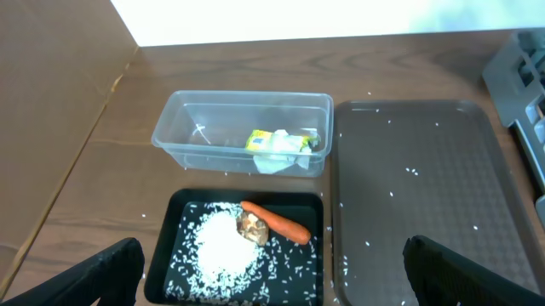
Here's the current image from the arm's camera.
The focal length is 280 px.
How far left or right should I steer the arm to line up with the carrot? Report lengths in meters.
Right by 0.014 m.
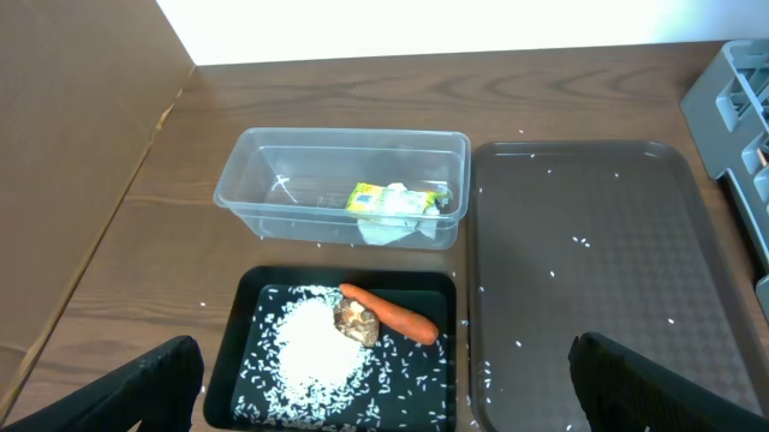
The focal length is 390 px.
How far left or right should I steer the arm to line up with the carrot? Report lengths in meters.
Right by 0.014 m.
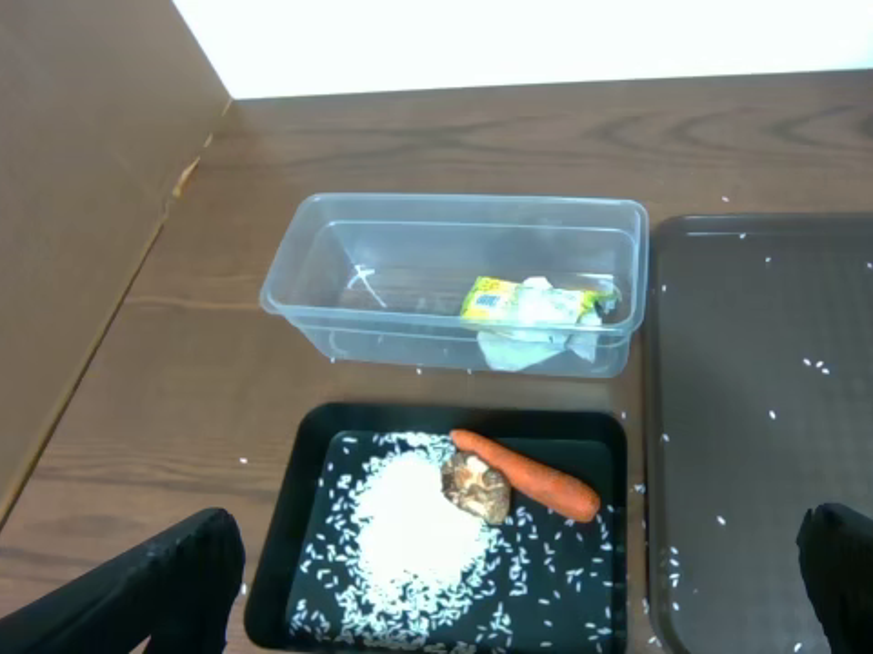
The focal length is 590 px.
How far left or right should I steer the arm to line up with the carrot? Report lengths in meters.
Right by 0.011 m.
